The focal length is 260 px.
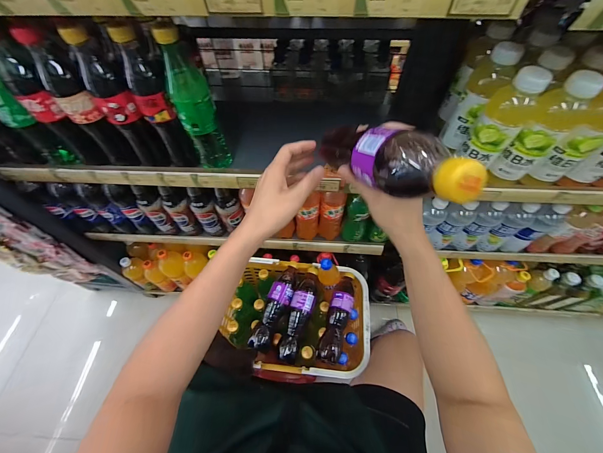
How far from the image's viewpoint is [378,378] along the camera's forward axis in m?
0.597

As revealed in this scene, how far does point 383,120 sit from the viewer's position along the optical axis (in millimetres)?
720

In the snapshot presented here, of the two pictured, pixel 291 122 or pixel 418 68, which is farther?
pixel 291 122

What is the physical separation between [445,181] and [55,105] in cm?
58.0

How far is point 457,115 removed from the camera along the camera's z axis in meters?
0.478

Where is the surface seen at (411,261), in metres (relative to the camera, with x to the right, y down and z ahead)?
(0.132, 0.041, 0.308)

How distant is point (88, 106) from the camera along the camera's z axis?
418 mm

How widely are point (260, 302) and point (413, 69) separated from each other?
689mm

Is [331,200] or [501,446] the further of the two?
[331,200]

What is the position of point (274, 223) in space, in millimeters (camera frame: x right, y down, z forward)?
(-32, -3, 306)

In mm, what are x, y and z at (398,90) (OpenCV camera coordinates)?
(232, -326, 617)

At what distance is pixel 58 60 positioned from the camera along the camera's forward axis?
15.00 inches

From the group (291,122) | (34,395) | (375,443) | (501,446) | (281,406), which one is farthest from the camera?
(34,395)

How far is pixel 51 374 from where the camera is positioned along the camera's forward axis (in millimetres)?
1264

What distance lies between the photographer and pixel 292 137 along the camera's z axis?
2.509 feet

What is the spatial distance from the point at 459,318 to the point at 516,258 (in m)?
0.663

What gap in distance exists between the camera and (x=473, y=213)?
0.607 meters

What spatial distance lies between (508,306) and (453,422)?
1000 millimetres

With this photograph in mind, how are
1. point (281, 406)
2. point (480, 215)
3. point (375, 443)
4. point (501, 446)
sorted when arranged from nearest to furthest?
point (501, 446), point (375, 443), point (281, 406), point (480, 215)

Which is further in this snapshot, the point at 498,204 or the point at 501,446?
the point at 498,204

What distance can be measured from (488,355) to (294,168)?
0.330 meters

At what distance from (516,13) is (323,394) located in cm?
69.4

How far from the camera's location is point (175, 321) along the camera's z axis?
0.268m
